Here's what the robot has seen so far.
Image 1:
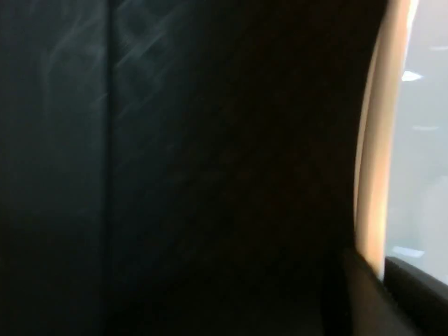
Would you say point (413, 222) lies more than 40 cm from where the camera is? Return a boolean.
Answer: false
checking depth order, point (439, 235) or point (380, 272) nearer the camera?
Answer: point (380, 272)
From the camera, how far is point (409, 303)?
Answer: 9.1 cm
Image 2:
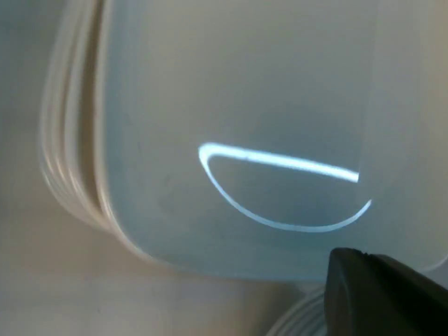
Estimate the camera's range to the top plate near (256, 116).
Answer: 21.3 cm
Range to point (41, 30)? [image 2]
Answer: 18.4 cm
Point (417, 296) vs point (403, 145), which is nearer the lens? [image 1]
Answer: point (417, 296)
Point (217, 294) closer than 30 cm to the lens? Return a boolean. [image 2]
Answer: true
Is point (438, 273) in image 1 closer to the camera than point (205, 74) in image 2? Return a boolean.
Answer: false
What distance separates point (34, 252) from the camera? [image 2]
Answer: 17.8 cm
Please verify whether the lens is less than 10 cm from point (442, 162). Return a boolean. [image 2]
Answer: false
